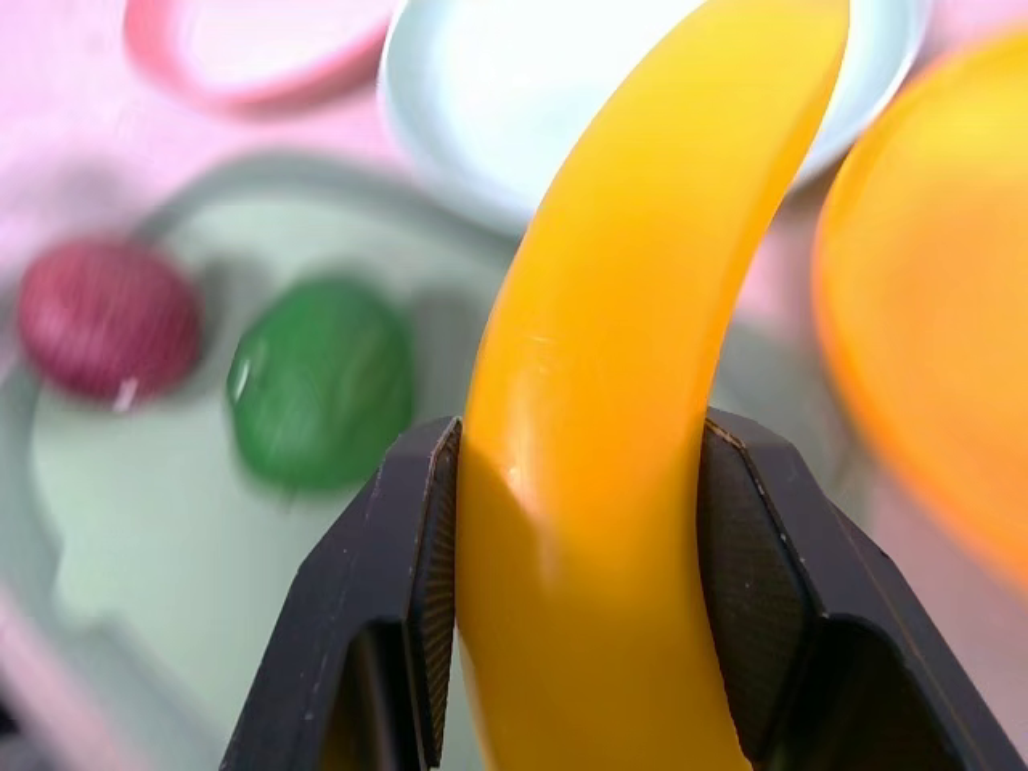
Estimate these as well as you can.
Q: Does the green fruit near x=318, y=386 measure less than 4 cm in width?
A: nope
Q: Find the green fruit near x=318, y=386 in the image. Is the curved yellow banana to the right or left of it?
A: right
Q: Given the green fruit near x=318, y=386, is the curved yellow banana down or up from it in the picture?
A: down
Q: to bring the curved yellow banana to the green fruit near x=318, y=386, closer to camera or farther from camera?
A: farther
